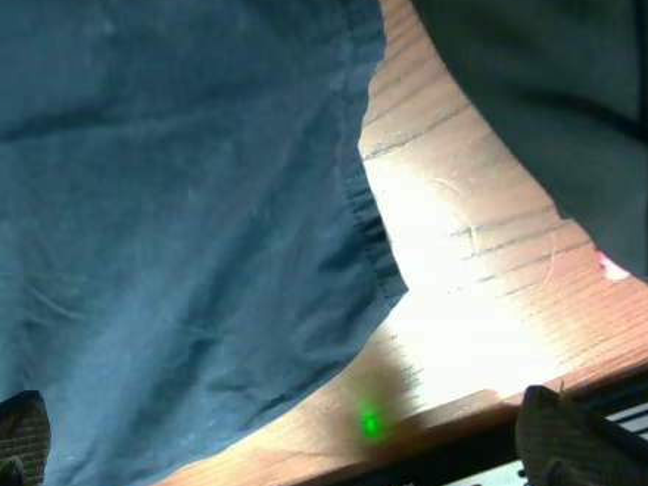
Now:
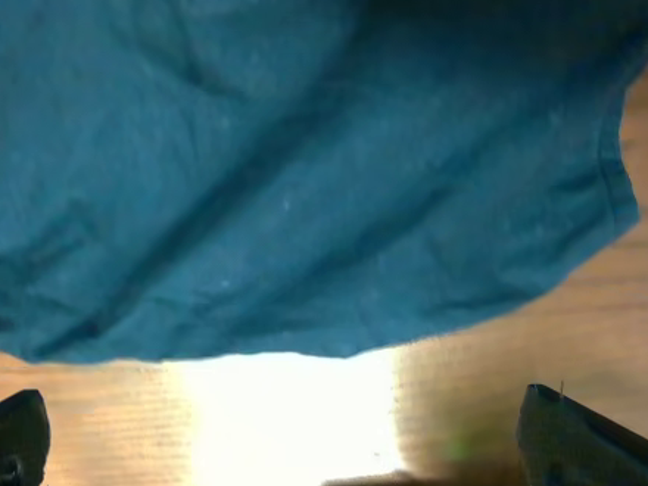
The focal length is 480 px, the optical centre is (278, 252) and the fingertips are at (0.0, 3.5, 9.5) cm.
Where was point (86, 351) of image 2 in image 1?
out of view
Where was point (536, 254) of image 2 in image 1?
[329, 331]
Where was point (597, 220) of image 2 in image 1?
[369, 296]
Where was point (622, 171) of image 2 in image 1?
[381, 235]
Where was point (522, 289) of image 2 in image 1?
[334, 359]
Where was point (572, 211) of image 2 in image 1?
[346, 288]
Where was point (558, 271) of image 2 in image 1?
[356, 342]
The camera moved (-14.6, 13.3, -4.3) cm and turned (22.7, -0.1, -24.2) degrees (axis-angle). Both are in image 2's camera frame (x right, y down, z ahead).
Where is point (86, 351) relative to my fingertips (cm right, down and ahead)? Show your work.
Same point in image 1: out of view, so can't triangulate
Estimated depth ≈ 26.6 cm
Right of the camera = (x - centre x) × depth / focal length = (86 - 278) × 26.6 / 480 = -10.6 cm
Down from the camera = (y - centre y) × depth / focal length = (351 - 252) × 26.6 / 480 = 5.5 cm
Offset = (right, down, depth) - fingertips = (-10.6, 5.5, 26.6) - (0.0, 3.5, 9.5) = (-10.6, 2.0, 17.1) cm
If I closed now, would that point be between the fingertips? no
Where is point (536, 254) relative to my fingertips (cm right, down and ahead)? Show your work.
Same point in image 1: (329, 331)
Lens distortion: small
With the camera's turn undone = (329, 331) rotated by (-22.7, 0.1, 24.2) degrees = (251, 564)
Disparity in y = 564 - 254 = 310 px
Pixels from centre = 564 - 252 = 312 px
Depth = (focal length × move down - pixels from centre × move ahead) / disparity = (480 × 13.3 - 312 × (-4.3)) / 310 = (6384 - (-1341.6)) / 310 = 7725.6 / 310 = 24.9 cm
Right of the camera = (x - centre x) × depth / focal length = (536 - 278) × 24.9 / 480 = 13.4 cm
Down from the camera = (y - centre y) × depth / focal length = (254 - 252) × 24.9 / 480 = 0.1 cm
Offset = (right, down, depth) - fingertips = (13.4, 0.1, 24.9) - (0.0, 3.5, 9.5) = (13.4, -3.4, 15.4) cm
If I closed now, would that point be between the fingertips? no
